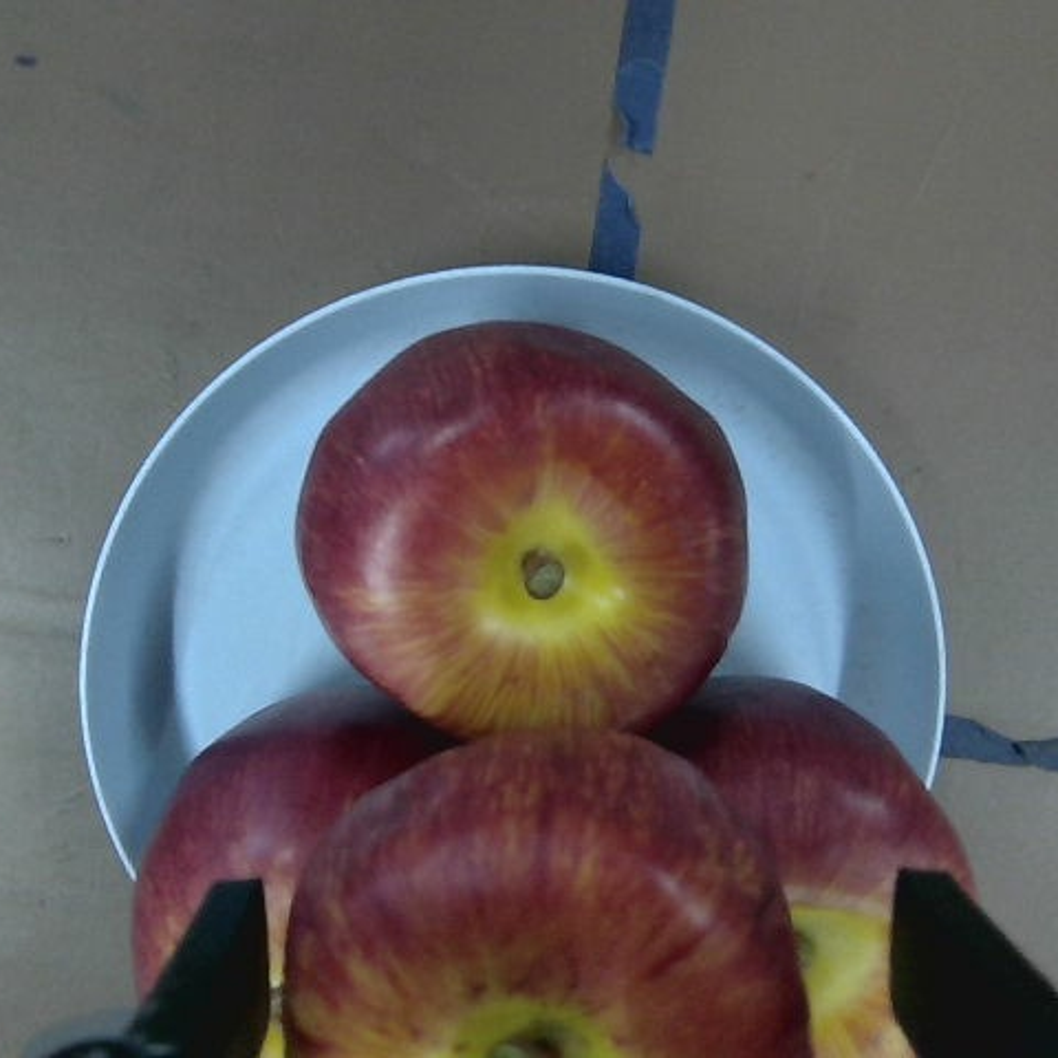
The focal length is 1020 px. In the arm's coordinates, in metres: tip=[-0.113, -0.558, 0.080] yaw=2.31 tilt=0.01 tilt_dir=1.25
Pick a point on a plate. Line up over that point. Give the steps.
Plate: pixel (210, 598)
Spot straight below the gripper: (550, 741)
Gap right in the image: about -0.075 m
Gap up in the image: about 0.038 m
Image right, in the arm's axes = (cos(yaw), sin(yaw)) = (cos(2.31), sin(2.31)) = (-0.674, 0.739)
Image up, in the arm's axes = (-sin(yaw), cos(yaw)) = (-0.739, -0.674)
Move = gap right * image right + gap up * image up = -0.075 * (-0.674, 0.739) + 0.038 * (-0.739, -0.674) = (0.022, -0.081) m
New position = tip + move = (-0.113, -0.558) + (0.022, -0.081) = (-0.091, -0.639) m
Length of the move = sqrt(0.022^2 + (-0.081)^2) = 0.084 m
Lined up to begin with (within 0.02 m)? 0.084 >= 0.02, so no
